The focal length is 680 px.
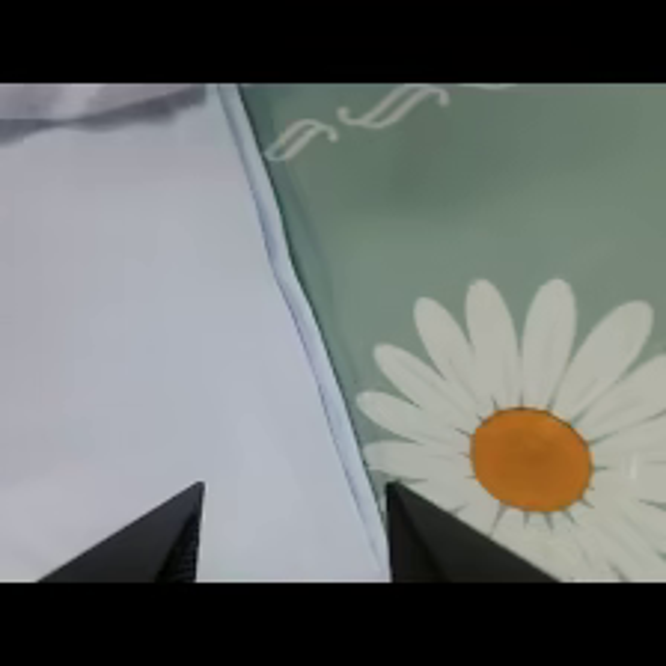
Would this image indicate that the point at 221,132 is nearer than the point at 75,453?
Yes

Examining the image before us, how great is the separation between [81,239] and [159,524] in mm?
164

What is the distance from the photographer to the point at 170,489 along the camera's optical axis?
31.5 cm

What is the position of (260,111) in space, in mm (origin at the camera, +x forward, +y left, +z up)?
(223, 10, 85)

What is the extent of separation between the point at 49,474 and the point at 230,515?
10.8 centimetres

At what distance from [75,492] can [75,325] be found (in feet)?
0.31

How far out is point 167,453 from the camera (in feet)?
1.01

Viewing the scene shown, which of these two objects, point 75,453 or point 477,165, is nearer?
point 477,165

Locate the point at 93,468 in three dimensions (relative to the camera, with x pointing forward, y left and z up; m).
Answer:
(0.335, 0.096, -0.048)

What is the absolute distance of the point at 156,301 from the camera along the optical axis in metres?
0.28

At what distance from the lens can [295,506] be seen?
11.23 inches

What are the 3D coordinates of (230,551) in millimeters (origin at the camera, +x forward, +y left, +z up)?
(311, 27, -83)

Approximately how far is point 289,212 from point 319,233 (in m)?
0.01

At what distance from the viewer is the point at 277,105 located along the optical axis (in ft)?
0.72

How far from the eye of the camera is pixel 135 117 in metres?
0.25

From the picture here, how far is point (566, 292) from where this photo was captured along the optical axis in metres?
0.20

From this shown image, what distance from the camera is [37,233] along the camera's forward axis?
293mm

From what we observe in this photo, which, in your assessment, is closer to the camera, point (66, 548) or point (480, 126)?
point (480, 126)

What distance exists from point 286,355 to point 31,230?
0.419ft

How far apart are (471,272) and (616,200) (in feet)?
0.15

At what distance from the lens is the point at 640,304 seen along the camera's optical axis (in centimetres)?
19.6
